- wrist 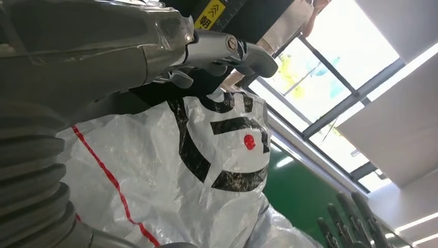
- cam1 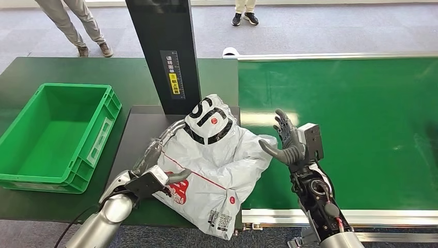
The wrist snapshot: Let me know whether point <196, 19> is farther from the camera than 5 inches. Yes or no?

yes

